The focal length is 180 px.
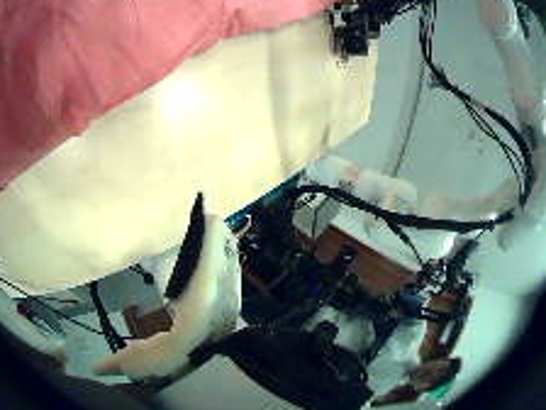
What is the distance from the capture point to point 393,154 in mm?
1098

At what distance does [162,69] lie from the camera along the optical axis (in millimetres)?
115

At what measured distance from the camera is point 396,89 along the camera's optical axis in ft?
2.65

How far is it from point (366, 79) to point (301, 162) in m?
0.40

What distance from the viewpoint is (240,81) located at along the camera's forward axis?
8.11 inches

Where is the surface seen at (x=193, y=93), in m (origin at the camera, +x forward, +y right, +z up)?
(0.177, -0.095, 0.122)

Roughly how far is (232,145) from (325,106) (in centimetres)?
26.3

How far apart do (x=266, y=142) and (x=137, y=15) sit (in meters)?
0.27

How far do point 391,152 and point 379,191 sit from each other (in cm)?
89.6

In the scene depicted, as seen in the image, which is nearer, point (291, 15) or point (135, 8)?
point (135, 8)

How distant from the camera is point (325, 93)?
1.177 feet

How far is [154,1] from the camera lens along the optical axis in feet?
0.22

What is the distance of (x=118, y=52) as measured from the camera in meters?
0.08

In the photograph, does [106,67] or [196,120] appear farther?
[196,120]

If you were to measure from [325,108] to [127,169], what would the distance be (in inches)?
16.31

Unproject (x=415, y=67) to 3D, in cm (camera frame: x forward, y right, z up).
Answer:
(65.6, 81.9, 64.1)

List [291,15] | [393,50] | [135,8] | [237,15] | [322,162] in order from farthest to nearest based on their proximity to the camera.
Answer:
[393,50] > [322,162] > [291,15] > [237,15] > [135,8]

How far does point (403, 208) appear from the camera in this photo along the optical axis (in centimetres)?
40.3

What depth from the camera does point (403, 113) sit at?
2.891 ft

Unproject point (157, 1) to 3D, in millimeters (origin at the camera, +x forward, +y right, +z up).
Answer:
(68, -100, 152)

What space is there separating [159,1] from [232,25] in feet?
0.31

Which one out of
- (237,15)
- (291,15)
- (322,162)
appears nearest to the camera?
(237,15)
